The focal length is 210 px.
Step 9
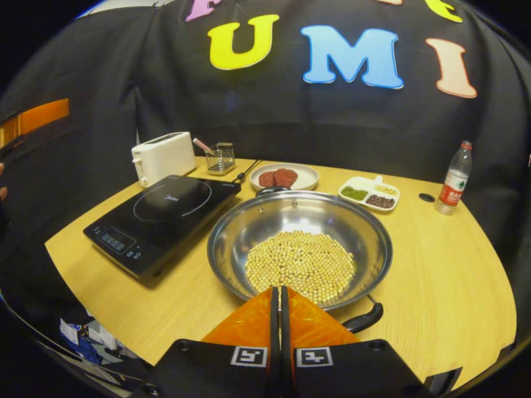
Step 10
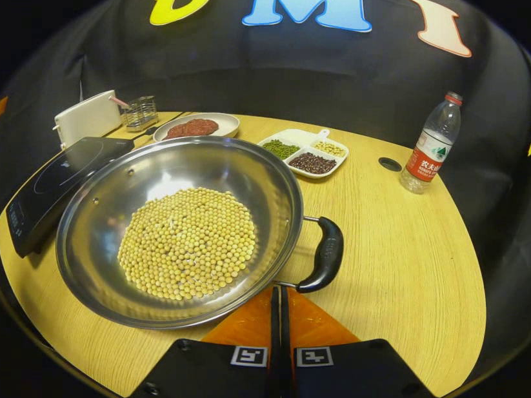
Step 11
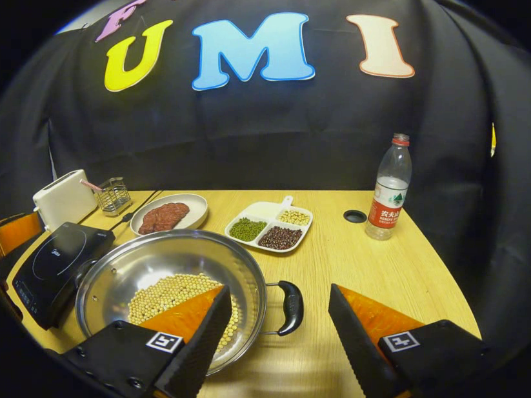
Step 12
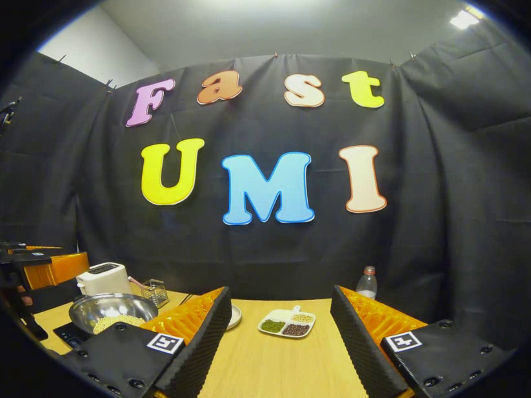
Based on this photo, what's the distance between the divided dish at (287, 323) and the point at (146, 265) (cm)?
69.7 cm
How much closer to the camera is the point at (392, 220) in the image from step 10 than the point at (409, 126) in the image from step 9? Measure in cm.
28.7 cm
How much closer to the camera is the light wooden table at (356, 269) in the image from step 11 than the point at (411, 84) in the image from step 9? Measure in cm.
16.4 cm
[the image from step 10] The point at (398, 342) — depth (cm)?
13.0 cm
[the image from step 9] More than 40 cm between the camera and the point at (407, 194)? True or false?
True
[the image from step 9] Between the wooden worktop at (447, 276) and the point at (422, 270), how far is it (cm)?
5.8 cm
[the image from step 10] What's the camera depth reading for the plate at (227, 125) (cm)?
49.7 cm
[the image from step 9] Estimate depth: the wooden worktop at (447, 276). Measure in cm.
24.0 cm
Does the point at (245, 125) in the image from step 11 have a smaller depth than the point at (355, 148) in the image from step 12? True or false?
True
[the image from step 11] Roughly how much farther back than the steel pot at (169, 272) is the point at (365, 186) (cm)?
28.7 cm
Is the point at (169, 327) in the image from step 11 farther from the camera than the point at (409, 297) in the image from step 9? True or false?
False
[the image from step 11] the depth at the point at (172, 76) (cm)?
50.0 cm
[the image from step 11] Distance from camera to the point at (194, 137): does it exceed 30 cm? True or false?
True
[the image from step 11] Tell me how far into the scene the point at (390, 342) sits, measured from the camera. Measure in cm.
5.7 cm
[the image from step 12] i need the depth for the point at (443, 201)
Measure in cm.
58.3 cm
